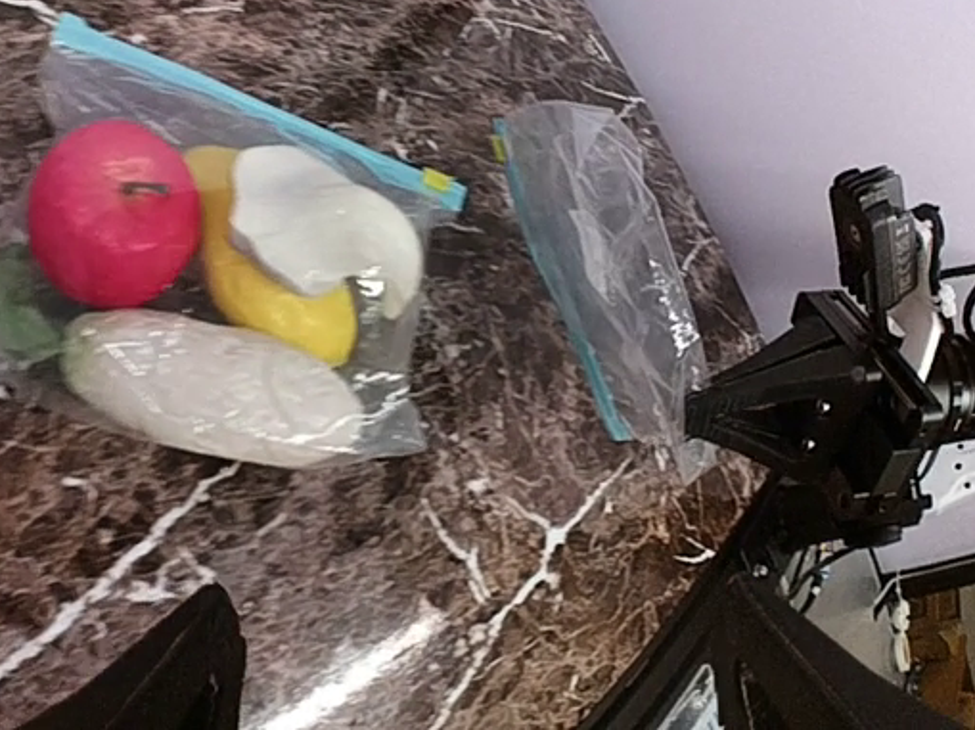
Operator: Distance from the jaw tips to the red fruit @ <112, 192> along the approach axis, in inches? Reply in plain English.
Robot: The approach-axis offset between the TCP and the red fruit @ <112, 192> is 6 in.
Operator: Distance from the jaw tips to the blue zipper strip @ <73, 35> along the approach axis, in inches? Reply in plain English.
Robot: The approach-axis offset between the TCP and the blue zipper strip @ <73, 35> is 9 in.
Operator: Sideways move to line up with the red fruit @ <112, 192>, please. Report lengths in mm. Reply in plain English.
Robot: To be in line with the red fruit @ <112, 192>, the fingertips should slide 137 mm left.
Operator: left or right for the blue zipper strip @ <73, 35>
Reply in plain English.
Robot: To bring the tool in line with the blue zipper strip @ <73, 35>, nudge it left.
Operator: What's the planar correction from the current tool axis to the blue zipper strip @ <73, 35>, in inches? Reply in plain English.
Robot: To line the gripper up with the blue zipper strip @ <73, 35> in its own frame, it should move 7 in left and 3 in up.
